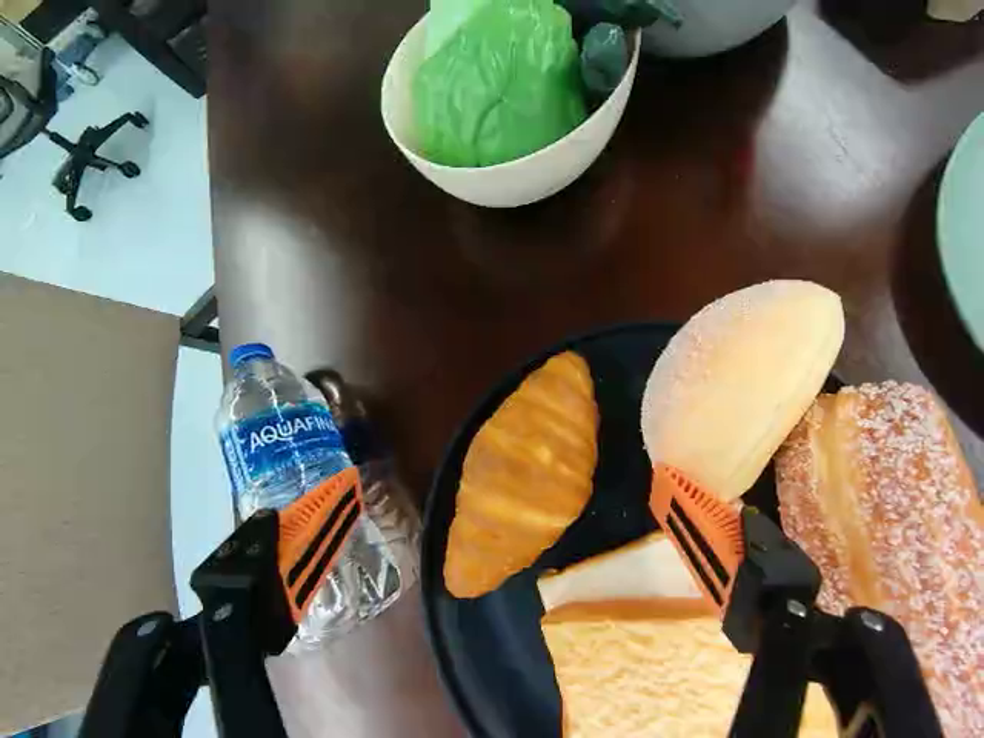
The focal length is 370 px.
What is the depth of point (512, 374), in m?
0.22
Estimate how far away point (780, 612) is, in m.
0.10
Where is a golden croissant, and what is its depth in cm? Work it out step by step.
Position in the image: (528, 469)
Edge pixels: (507, 577), (552, 357)
Apparent span = √((552 − 507)² + (577 − 357)²) = 225 px
Actual span ≈ 11.9 cm
Distance = focal length × actual span / apparent span = 370 × 11.9 / 225 = 19.6 cm
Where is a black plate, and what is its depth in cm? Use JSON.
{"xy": [486, 641], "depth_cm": 19.8}
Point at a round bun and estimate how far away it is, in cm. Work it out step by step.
Position in the image: (743, 369)
Edge pixels: (674, 464), (805, 282)
Apparent span = √((805 − 674)² + (464 − 282)²) = 224 px
Actual span ≈ 9.6 cm
Distance = focal length × actual span / apparent span = 370 × 9.6 / 224 = 15.9 cm
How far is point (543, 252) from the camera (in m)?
0.25
